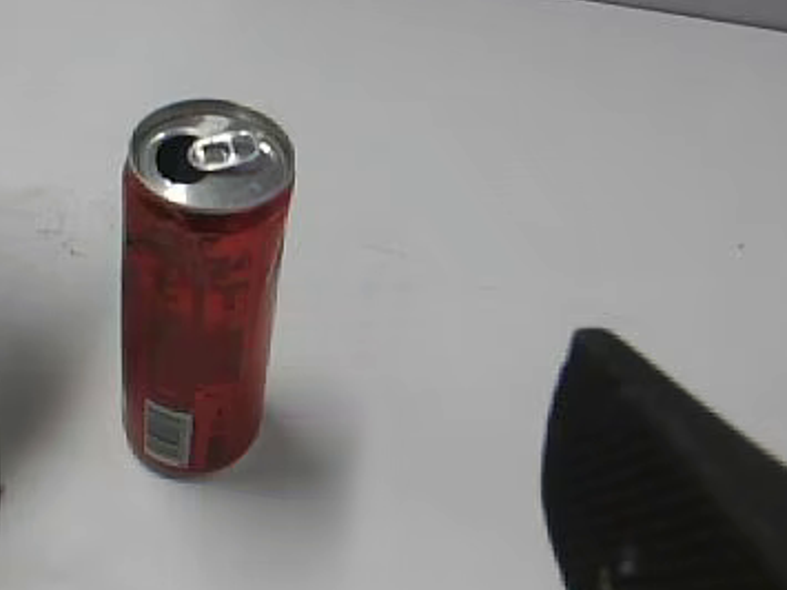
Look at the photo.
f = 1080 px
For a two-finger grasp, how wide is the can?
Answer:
5.1 cm
